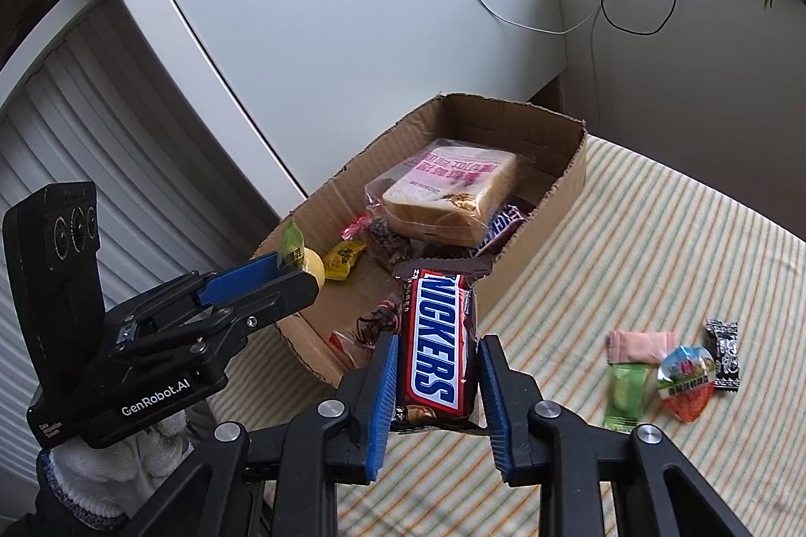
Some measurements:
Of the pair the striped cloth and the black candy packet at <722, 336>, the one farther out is the striped cloth.
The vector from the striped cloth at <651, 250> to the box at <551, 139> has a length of 0.12 m.
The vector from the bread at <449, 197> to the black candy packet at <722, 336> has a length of 0.21 m.
